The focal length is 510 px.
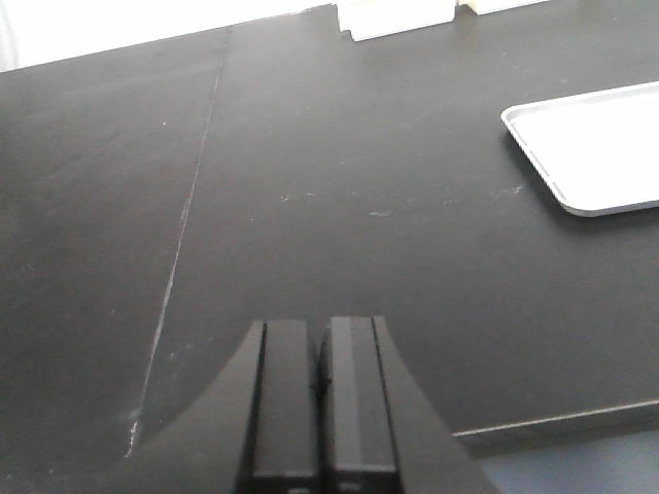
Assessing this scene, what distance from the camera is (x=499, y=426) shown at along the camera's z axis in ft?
0.742

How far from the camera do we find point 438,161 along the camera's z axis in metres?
0.400

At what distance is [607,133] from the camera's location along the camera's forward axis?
1.248 feet

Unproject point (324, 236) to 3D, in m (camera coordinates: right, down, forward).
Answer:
(0.002, 0.007, 0.351)

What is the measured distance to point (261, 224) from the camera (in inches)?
14.80

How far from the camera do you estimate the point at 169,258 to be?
0.363 metres

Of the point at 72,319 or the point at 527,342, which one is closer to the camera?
the point at 527,342

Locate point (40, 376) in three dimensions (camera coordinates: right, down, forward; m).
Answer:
(-0.165, 0.088, 0.297)

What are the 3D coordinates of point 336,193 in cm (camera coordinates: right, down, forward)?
(1.1, -2.5, 38.9)

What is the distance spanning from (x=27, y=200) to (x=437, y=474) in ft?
1.648

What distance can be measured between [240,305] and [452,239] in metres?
0.142

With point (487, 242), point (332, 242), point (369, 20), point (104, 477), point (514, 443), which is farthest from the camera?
point (369, 20)

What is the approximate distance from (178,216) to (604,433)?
12.48 inches

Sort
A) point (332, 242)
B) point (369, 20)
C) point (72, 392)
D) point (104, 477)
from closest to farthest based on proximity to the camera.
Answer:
point (104, 477), point (72, 392), point (332, 242), point (369, 20)

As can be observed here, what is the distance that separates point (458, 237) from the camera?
32.6cm

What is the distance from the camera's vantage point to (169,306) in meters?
0.325

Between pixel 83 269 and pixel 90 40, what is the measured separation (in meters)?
0.605

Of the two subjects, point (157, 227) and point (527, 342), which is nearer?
point (527, 342)

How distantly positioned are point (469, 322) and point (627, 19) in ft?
1.591

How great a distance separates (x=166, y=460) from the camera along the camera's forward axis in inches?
2.68

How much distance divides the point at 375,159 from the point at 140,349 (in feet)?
0.766

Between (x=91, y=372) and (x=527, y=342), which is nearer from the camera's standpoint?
(x=527, y=342)

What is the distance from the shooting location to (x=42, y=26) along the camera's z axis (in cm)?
81.2
